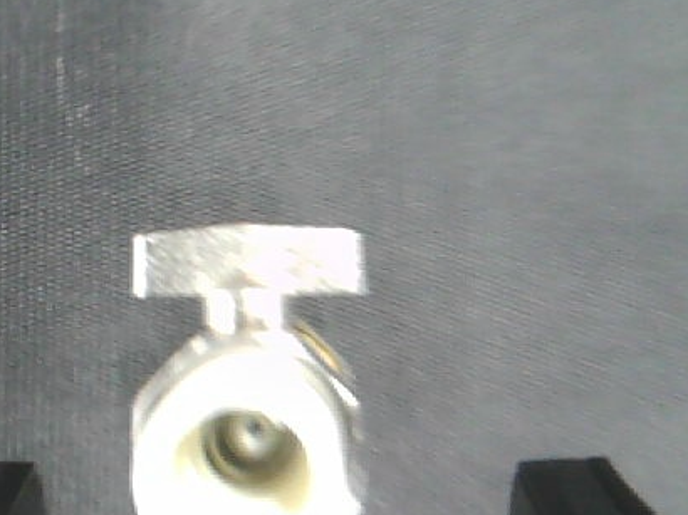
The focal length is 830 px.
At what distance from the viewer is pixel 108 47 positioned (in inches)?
8.17

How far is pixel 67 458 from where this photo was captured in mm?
203

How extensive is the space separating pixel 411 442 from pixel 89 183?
0.105 m

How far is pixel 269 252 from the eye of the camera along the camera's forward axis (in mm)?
176

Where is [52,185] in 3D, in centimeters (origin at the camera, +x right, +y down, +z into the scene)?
(-7.4, -1.8, 20.5)

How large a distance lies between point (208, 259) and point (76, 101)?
0.207ft

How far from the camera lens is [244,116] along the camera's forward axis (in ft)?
0.690

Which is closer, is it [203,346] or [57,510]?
[203,346]

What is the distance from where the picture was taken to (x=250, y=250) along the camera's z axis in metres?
0.175

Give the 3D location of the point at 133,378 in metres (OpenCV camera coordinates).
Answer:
(-0.053, 0.031, 0.206)

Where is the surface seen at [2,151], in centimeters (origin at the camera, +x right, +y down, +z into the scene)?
(-8.6, -2.7, 20.4)

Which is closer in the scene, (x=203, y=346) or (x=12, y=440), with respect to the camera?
(x=203, y=346)

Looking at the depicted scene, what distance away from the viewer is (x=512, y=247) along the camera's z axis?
21.4 centimetres

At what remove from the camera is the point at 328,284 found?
19.2cm

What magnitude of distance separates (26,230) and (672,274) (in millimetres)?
163

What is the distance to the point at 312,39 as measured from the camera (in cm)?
21.2

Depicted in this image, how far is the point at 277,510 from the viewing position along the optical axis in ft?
0.537

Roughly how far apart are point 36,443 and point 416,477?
97 mm

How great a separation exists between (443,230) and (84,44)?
0.102 metres

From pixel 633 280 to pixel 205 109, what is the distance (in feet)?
0.381
